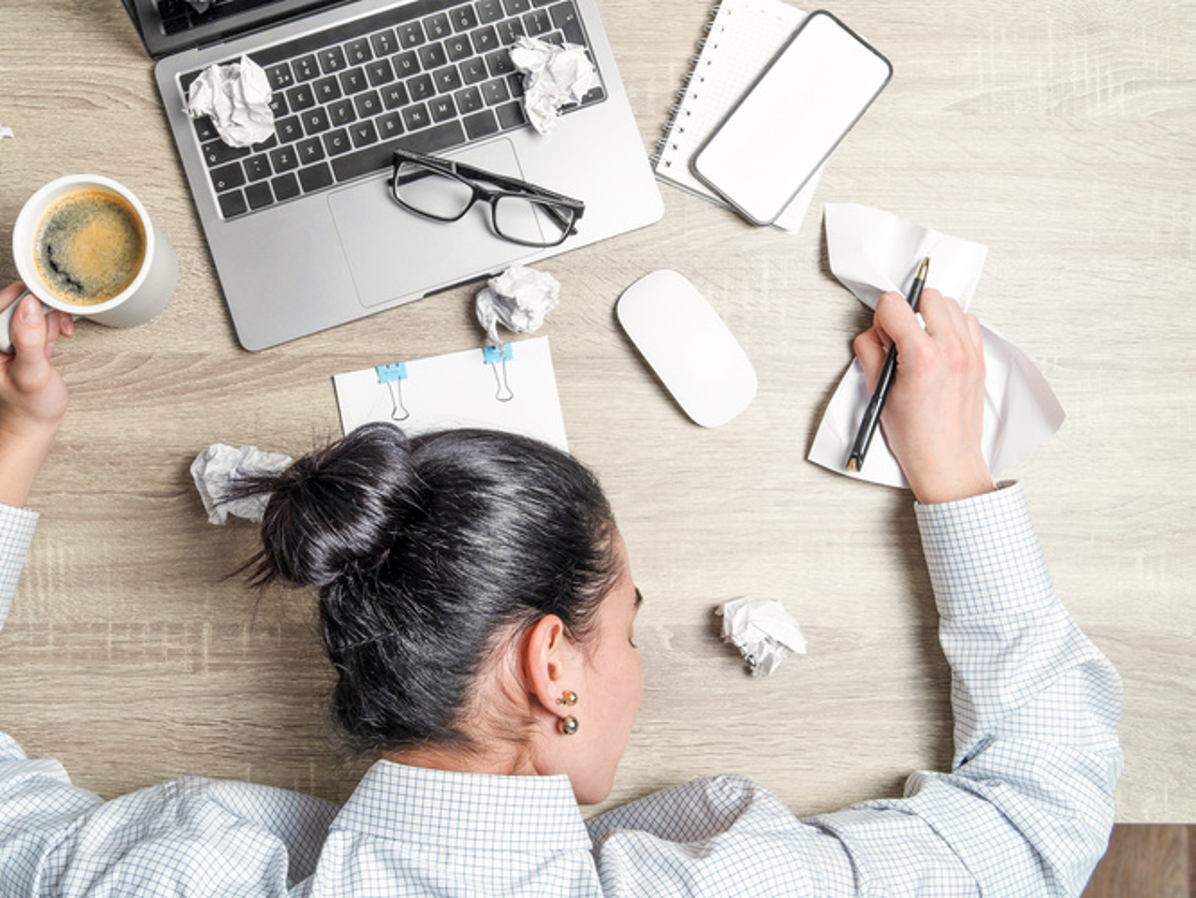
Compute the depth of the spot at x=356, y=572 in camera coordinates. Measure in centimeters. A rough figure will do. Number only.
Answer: 59
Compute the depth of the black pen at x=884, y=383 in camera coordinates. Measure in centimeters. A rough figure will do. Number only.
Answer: 73
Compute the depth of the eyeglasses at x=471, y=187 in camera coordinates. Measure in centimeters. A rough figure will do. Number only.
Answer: 74
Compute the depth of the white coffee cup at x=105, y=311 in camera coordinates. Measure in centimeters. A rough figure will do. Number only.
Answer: 68
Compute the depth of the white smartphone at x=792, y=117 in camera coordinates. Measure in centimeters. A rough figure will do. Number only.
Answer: 75
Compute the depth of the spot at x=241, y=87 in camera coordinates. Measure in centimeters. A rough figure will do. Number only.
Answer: 73
